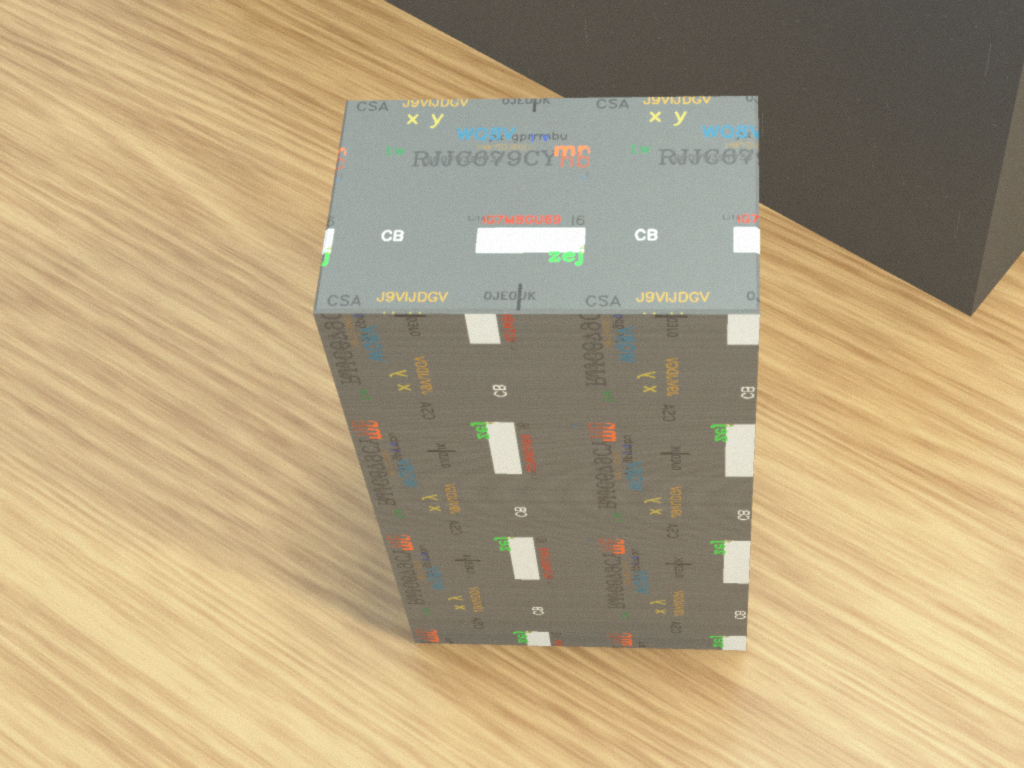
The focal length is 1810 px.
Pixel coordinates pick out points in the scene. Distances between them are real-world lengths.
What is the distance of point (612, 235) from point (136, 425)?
23.8 centimetres

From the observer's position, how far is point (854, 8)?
50.7 centimetres

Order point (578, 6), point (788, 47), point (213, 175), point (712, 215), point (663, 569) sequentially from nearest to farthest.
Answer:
point (712, 215), point (663, 569), point (788, 47), point (578, 6), point (213, 175)

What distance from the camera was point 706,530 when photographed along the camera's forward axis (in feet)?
1.509

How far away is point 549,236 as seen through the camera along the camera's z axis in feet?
1.299

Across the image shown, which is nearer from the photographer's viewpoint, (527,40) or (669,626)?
(669,626)

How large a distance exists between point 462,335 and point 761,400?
0.631 feet

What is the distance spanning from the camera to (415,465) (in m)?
0.442

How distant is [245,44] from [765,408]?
247 mm

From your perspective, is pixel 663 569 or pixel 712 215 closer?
pixel 712 215

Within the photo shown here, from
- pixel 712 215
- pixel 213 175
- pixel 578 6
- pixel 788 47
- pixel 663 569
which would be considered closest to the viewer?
pixel 712 215

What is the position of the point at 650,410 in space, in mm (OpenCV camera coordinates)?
(32, 6, 415)

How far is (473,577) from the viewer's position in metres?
0.490

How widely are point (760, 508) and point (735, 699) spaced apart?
0.205ft

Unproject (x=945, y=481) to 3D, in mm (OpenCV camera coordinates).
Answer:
(130, 29, 543)

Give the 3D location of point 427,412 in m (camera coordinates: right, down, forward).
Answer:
(-0.020, 0.007, 0.422)

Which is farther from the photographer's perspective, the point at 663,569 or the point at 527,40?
the point at 527,40

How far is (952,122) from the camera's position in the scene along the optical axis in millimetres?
514

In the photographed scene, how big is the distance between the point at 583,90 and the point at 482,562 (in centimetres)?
21.3

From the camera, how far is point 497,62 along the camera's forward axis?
25.74 inches

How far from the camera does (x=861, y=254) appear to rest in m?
0.590

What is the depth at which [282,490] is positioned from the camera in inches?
22.12

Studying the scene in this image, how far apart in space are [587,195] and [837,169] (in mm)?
187
